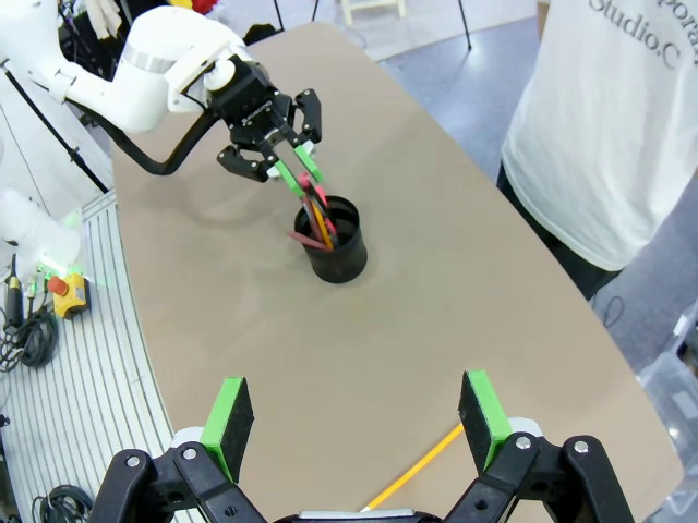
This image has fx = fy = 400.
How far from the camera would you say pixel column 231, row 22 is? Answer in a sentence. Pixel column 231, row 22 is at a depth of 2664 mm.
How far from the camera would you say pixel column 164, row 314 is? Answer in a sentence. Pixel column 164, row 314 is at a depth of 575 mm.
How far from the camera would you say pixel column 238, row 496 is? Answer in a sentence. Pixel column 238, row 496 is at a depth of 81 mm.
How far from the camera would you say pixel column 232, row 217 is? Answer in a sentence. Pixel column 232, row 217 is at a depth of 633 mm.
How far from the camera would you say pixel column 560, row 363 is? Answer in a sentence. Pixel column 560, row 363 is at a depth of 466 mm.
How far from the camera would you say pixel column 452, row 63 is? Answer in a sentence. Pixel column 452, row 63 is at a depth of 2116 mm.
